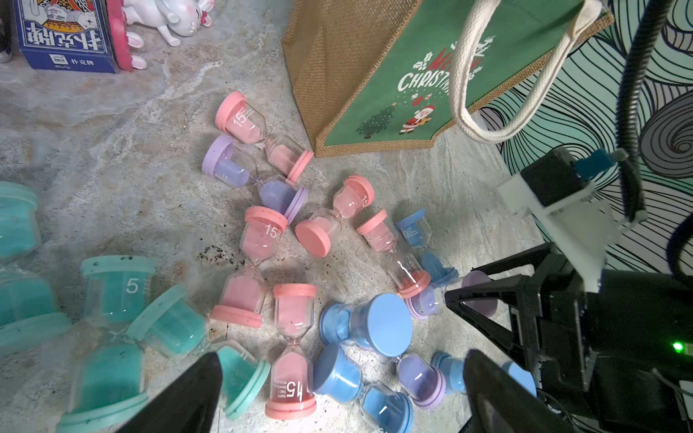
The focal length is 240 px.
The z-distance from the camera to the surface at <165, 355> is 19.6 cm.
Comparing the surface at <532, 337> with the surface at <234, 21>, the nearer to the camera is the surface at <532, 337>.
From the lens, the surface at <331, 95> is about 28.0 cm away.
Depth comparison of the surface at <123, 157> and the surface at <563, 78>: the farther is the surface at <563, 78>.
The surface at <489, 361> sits 8.4 cm from the camera.
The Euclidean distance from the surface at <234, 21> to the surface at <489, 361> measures 44.1 cm.
